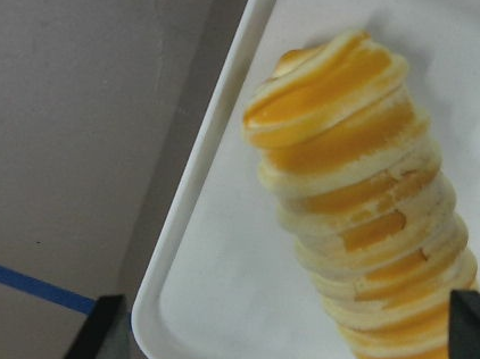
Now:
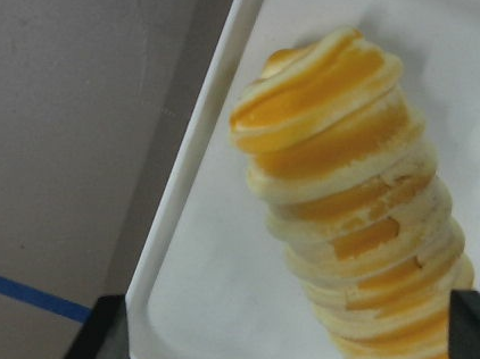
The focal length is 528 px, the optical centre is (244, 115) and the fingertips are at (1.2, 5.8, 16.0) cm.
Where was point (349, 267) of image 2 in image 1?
[357, 258]
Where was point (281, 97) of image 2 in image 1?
[293, 94]
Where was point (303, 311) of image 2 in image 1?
[312, 303]
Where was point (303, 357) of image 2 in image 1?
[311, 349]
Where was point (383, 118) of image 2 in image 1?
[391, 115]
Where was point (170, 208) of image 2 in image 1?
[183, 204]
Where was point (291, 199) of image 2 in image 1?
[302, 193]
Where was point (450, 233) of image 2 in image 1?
[454, 227]
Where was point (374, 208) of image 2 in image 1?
[382, 201]
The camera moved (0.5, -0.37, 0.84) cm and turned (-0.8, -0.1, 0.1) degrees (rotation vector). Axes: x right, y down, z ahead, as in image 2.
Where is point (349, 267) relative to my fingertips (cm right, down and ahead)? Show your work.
Match in image 1: (357, 258)
Lens distortion: small
With the camera's turn undone = (357, 258) rotated by (0.8, 0.1, -0.1) degrees = (358, 250)
Parallax in y = 250 - 267 = -17 px
Pixels from centre = 250 - 115 = 135 px
Depth = (focal length · move down - pixels from centre · move ahead) / parallax = (528 · (-0.37) - 135 · 0.84) / (-17) = (-195.36 - 113.4) / (-17) = -308.76 / (-17) = 18.2 cm
Right of the camera = (x - centre x) · depth / focal length = (349 - 244) · 18.2 / 528 = 3.6 cm
Down from the camera = (y - centre y) · depth / focal length = (267 - 115) · 18.2 / 528 = 5.2 cm
From the fingertips = (right, down, depth) - fingertips = (3.6, 5.2, 18.2) - (1.2, 5.8, 16.0) = (2.4, -0.6, 2.2) cm
Is that point where the fingertips would close? no
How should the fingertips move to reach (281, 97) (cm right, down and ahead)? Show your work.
Match in image 1: (293, 94)
Lens distortion: small
With the camera's turn undone = (293, 94) rotated by (0.8, 0.1, -0.1) degrees = (294, 87)
Parallax in x = 294 - 281 = 13 px
Pixels from centre = 294 - 244 = 50 px
Depth = (focal length · move right - pixels from centre · move ahead) / parallax = (528 · 0.5 - 50 · 0.84) / 13 = (264 - 42) / 13 = 222 / 13 = 17.1 cm
Right of the camera = (x - centre x) · depth / focal length = (281 - 244) · 17.1 / 528 = 1.2 cm
Down from the camera = (y - centre y) · depth / focal length = (97 - 115) · 17.1 / 528 = -0.6 cm
From the fingertips = (right, down, depth) - fingertips = (1.2, -0.6, 17.1) - (1.2, 5.8, 16.0) = (0.0, -6.4, 1.1) cm
Is that point where the fingertips would close? no
